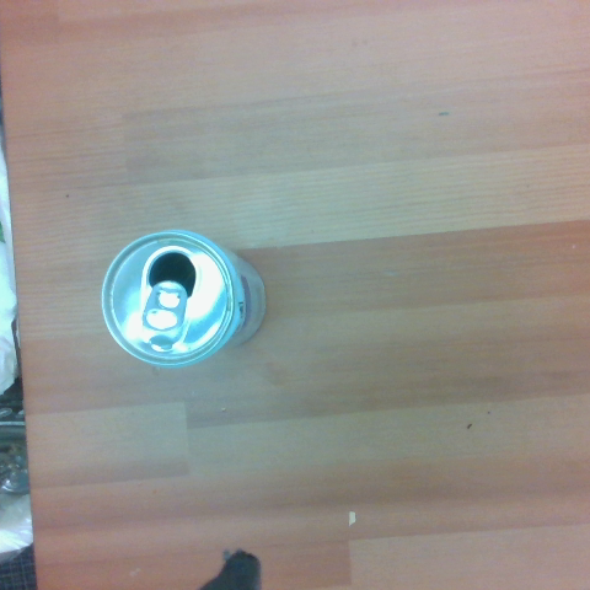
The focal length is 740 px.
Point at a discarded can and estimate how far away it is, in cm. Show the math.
Pixel: (183, 298)
Edges: (154, 234), (207, 355)
Span in the image = √((207 - 154)² + (355 - 234)²) = 132 px
Actual span ≈ 5.5 cm
Depth = focal length × actual span / span in the image = 740 × 5.5 / 132 = 30.8 cm
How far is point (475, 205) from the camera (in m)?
0.44
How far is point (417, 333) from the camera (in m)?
0.44
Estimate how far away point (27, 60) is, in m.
0.45
